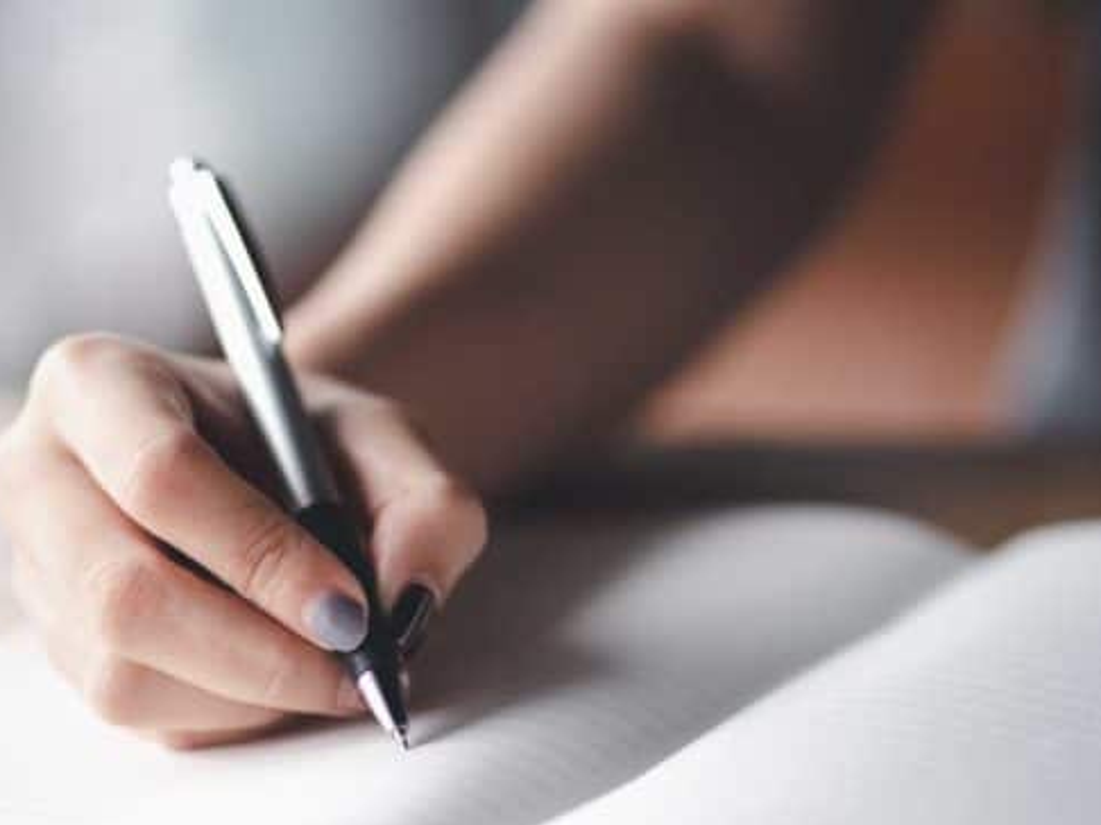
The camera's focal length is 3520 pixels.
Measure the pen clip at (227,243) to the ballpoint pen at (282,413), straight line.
approximately 39 millimetres
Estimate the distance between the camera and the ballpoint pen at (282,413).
approximately 662 millimetres
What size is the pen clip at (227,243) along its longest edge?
approximately 40 millimetres
